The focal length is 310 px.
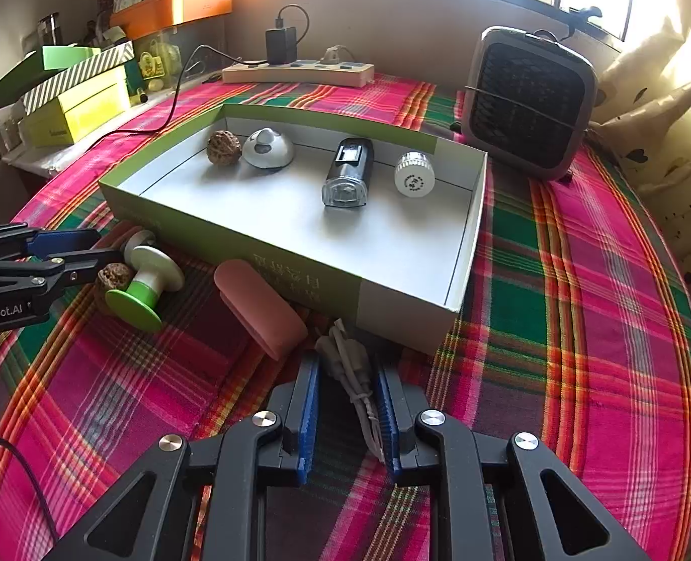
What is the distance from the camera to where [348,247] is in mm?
172

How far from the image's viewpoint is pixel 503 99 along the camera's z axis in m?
0.211

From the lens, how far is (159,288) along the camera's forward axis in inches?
5.23

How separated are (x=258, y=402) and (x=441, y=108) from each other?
1.299 ft

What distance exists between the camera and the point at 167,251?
0.169 meters

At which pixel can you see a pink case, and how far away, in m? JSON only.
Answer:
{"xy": [261, 306], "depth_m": 0.121}

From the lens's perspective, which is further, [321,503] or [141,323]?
[141,323]

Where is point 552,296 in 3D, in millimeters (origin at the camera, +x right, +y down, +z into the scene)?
(124, 10, 156)

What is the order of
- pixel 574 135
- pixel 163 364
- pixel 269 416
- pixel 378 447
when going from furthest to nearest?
1. pixel 574 135
2. pixel 163 364
3. pixel 378 447
4. pixel 269 416

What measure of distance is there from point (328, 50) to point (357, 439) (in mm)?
516

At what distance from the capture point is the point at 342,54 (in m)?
0.415

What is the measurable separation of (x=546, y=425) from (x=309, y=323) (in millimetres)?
124

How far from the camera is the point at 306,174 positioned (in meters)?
0.219

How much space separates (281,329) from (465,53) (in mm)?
555

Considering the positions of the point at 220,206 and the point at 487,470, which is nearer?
the point at 487,470

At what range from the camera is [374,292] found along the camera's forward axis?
0.381 feet

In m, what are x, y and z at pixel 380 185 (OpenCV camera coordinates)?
(0.025, -0.067, 0.211)

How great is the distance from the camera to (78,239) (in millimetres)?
152

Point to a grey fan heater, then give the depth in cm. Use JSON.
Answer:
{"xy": [530, 100], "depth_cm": 19.6}
